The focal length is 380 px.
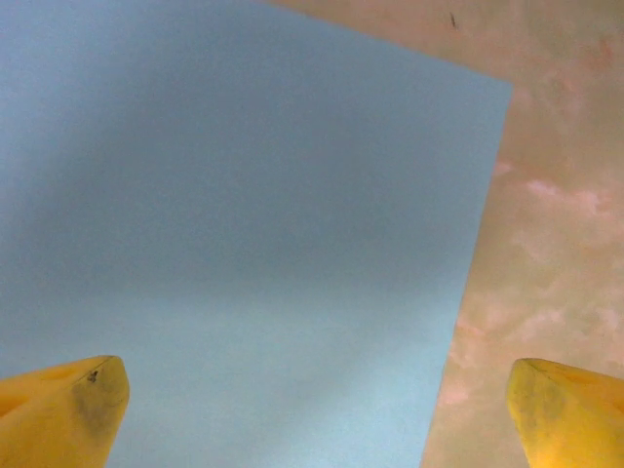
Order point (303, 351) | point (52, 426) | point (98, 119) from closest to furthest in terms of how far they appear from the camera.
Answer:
point (52, 426) < point (98, 119) < point (303, 351)

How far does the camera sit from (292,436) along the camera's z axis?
14.2cm

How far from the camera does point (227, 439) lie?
0.449 ft

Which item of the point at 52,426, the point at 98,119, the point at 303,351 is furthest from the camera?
the point at 303,351

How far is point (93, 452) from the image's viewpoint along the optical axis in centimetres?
8.3

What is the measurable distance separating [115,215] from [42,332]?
0.04 metres

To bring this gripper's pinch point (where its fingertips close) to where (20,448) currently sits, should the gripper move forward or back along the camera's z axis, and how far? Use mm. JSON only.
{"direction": "back", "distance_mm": 32}

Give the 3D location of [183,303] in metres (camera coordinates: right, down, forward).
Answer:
(-0.043, 0.024, 0.129)

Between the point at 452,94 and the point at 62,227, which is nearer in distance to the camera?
the point at 62,227

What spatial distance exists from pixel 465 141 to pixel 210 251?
0.331 feet

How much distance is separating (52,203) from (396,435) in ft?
0.49

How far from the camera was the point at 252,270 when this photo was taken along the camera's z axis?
13.2 centimetres

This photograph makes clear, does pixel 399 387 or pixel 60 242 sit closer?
pixel 60 242

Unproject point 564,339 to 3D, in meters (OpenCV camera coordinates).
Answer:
(0.107, 0.045, 0.161)

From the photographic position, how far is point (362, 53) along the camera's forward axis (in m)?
0.13

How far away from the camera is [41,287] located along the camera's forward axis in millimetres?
119

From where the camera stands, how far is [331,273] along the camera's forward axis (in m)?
0.14

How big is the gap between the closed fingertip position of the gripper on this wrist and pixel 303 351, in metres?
0.05

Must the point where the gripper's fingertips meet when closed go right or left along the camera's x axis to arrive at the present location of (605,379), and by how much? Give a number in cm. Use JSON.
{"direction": "right", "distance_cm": 5.9}

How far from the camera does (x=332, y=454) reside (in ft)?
0.48

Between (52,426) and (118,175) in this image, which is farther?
(118,175)

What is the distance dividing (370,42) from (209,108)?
0.195 ft

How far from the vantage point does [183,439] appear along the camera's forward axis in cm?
13.4

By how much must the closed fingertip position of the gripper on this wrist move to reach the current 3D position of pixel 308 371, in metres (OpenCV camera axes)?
(-0.002, 0.021, 0.045)

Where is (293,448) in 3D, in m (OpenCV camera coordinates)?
(-0.007, 0.080, 0.142)

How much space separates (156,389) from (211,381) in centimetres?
1.8

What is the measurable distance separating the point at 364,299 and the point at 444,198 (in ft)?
0.16
